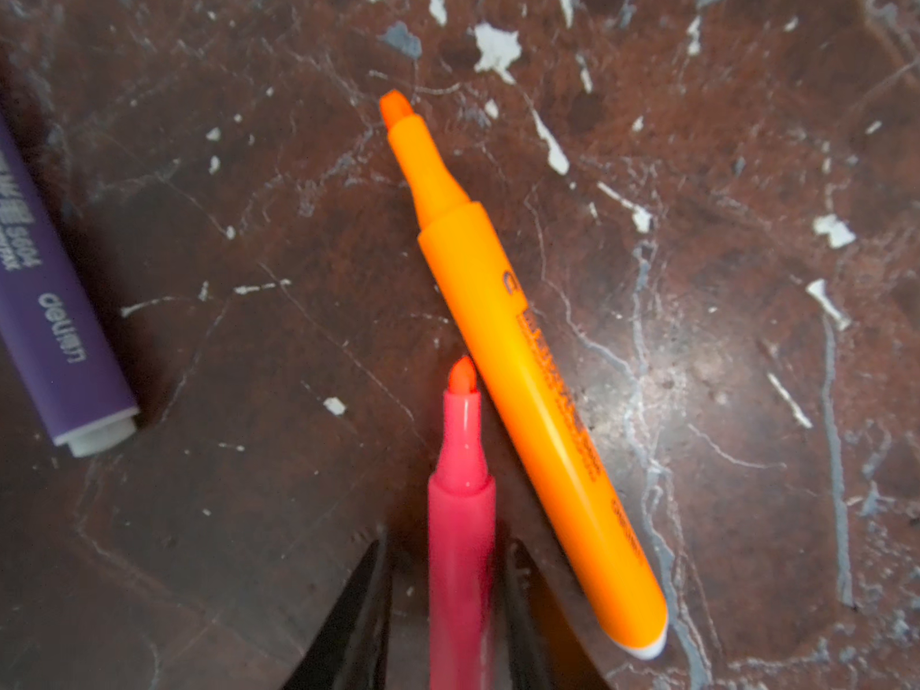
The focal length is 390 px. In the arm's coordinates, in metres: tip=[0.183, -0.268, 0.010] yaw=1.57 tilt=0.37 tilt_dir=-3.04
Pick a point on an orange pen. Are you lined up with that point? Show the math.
Orange pen: at (477, 281)
Spot straight below the gripper: (446, 561)
Gap right in the picture ≈ 0.006 m
Gap up in the picture ≈ 0.063 m
Picture right, in the arm's axes = (cos(yaw), sin(yaw)) = (cos(1.57), sin(1.57)) = (0.001, 1.000)
Picture up, in the arm's axes = (-sin(yaw), cos(yaw)) = (-1.000, 0.001)
Move = gap right × picture right + gap up × picture up = 0.006 × (0.001, 1.000) + 0.063 × (-1.000, 0.001) = (-0.063, 0.006) m
Goal = tip + move = (0.183, -0.268) + (-0.063, 0.006) = (0.120, -0.262) m
Length of the move = √((-0.063)² + 0.006²) = 0.063 m
Lined up (within 0.02 m)? 0.063 ≥ 0.02, so no
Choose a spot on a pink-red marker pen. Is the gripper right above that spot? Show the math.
Pink-red marker pen: at (462, 483)
Spot straight below the gripper: (446, 561)
Gap right in the picture ≈ 0.003 m
Gap up in the picture ≈ 0.024 m
Picture right, in the arm's axes = (cos(yaw), sin(yaw)) = (cos(1.57), sin(1.57)) = (0.001, 1.000)
Picture up, in the arm's axes = (-sin(yaw), cos(yaw)) = (-1.000, 0.001)
Move = gap right × picture right + gap up × picture up = 0.003 × (0.001, 1.000) + 0.024 × (-1.000, 0.001) = (-0.024, 0.003) m
Goal = tip + move = (0.183, -0.268) + (-0.024, 0.003) = (0.159, -0.265) m
Length of the move = √((-0.024)² + 0.003²) = 0.024 m
Lined up (within 0.02 m)? 0.024 ≥ 0.02, so no
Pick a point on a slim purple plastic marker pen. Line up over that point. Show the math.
Slim purple plastic marker pen: at (61, 392)
Spot straight below the gripper: (446, 561)
Gap right in the picture ≈ -0.084 m
Gap up in the picture ≈ 0.041 m
Picture right, in the arm's axes = (cos(yaw), sin(yaw)) = (cos(1.57), sin(1.57)) = (0.001, 1.000)
Picture up, in the arm's axes = (-sin(yaw), cos(yaw)) = (-1.000, 0.001)
Move = gap right × picture right + gap up × picture up = -0.084 × (0.001, 1.000) + 0.041 × (-1.000, 0.001) = (-0.041, -0.084) m
Goal = tip + move = (0.183, -0.268) + (-0.041, -0.084) = (0.142, -0.352) m
Length of the move = √((-0.041)² + (-0.084)²) = 0.093 m
Already lined up (within 0.02 m)? 0.093 ≥ 0.02, so no
